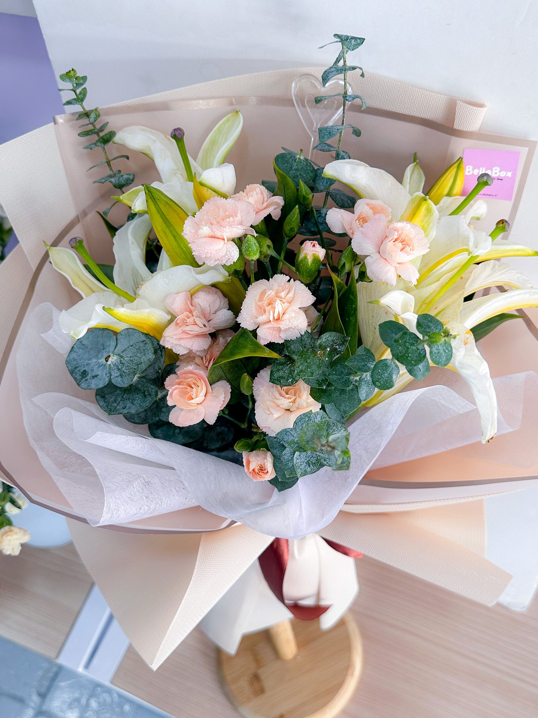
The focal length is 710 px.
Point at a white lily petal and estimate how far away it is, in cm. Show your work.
Pixel: (475, 378)
Edges: (456, 324), (493, 436)
Apparent size = √((493 − 456)² + (436 − 324)²) = 118 px
Actual size ≈ 7.8 cm
Distance = focal length × actual size ÷ apparent size = 710 × 7.8 ÷ 118 = 46.9 cm
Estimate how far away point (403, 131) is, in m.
0.583
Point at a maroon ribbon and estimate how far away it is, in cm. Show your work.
Pixel: (277, 572)
Edges: (258, 558), (330, 607)
Apparent size = √((330 − 258)² + (607 − 558)²) = 87 px
Actual size ≈ 8.7 cm
Distance = focal length × actual size ÷ apparent size = 710 × 8.7 ÷ 87 = 71.0 cm
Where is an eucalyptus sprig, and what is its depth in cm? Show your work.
Pixel: (97, 132)
Edges: (69, 70), (122, 192)
Apparent size = √((122 − 69)² + (192 − 70)²) = 133 px
Actual size ≈ 10.8 cm
Distance = focal length × actual size ÷ apparent size = 710 × 10.8 ÷ 133 = 57.7 cm
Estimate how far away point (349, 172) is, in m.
0.500
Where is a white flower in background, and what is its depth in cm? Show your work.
Pixel: (175, 165)
Edges: (122, 195), (232, 146)
Apparent size = √((232 − 122)² + (195 − 146)²) = 120 px
Actual size ≈ 9.6 cm
Distance = focal length × actual size ÷ apparent size = 710 × 9.6 ÷ 120 = 56.8 cm
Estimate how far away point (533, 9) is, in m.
0.522
